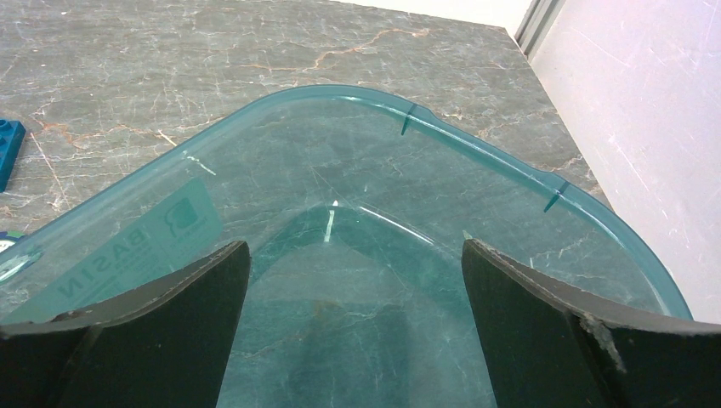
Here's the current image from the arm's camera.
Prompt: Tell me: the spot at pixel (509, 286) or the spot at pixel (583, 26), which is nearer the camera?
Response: The spot at pixel (509, 286).

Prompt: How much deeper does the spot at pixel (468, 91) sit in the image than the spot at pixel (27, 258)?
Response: 27.0 centimetres.

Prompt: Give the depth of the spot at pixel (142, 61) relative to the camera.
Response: 35.3 centimetres.

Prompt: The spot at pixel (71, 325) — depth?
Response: 6.4 centimetres.

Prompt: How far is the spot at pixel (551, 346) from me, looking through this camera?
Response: 8.1 centimetres.

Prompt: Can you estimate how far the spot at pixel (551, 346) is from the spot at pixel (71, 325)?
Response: 9.6 centimetres.

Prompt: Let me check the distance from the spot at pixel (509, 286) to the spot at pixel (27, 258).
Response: 17.1 centimetres.

